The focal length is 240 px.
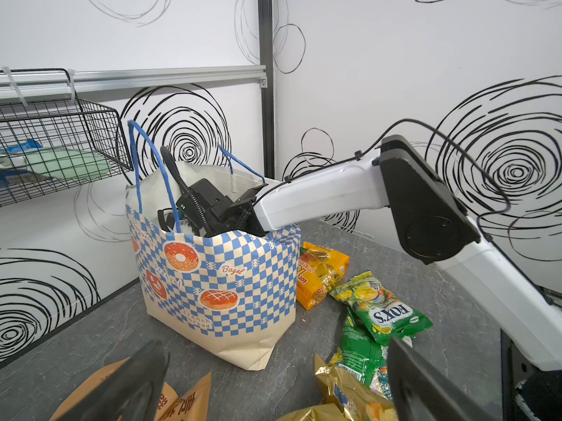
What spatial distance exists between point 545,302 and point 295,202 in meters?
0.303

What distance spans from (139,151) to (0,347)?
441 mm

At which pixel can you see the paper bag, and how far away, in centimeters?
(220,288), 31.1 centimeters

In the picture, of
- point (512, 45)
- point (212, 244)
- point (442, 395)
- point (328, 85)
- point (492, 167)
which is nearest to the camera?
point (442, 395)

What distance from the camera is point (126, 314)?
1.627ft

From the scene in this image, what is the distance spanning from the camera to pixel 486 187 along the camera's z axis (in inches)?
21.35

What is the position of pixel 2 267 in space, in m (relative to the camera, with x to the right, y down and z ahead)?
(-0.509, 0.096, 0.417)

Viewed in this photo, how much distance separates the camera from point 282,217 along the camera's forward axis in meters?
0.339

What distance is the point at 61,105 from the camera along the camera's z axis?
396 millimetres

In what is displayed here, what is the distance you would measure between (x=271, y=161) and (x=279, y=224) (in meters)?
0.584

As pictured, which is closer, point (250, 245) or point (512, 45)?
point (250, 245)

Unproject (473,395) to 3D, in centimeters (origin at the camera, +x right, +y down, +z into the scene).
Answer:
(30.6, 27.6, 37.3)

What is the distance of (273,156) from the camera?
889 millimetres

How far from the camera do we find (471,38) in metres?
0.472

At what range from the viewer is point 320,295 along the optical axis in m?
0.496

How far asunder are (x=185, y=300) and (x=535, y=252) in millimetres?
736

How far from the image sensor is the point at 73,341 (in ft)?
1.467

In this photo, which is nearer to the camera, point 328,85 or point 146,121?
point 146,121
